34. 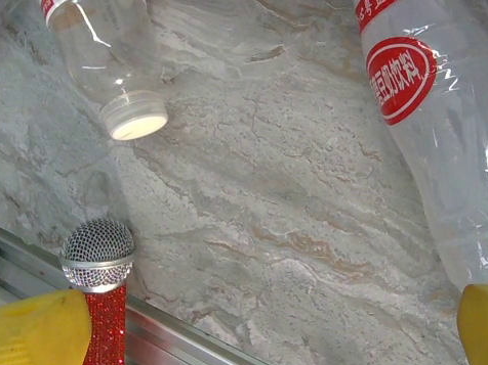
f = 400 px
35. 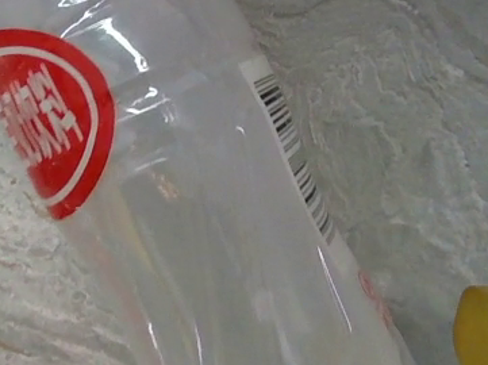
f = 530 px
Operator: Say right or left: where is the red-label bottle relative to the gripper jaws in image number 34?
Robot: right
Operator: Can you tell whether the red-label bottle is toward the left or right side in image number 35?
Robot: left
